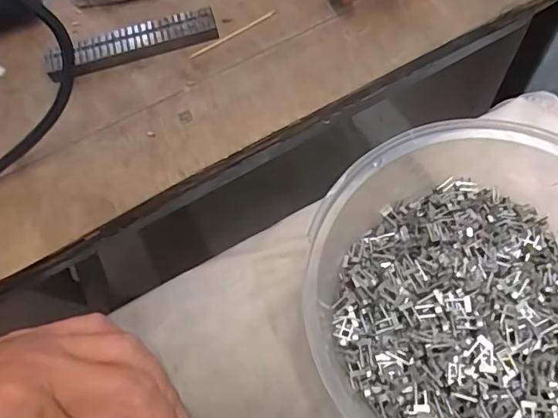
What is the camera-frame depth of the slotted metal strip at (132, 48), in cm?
30.6
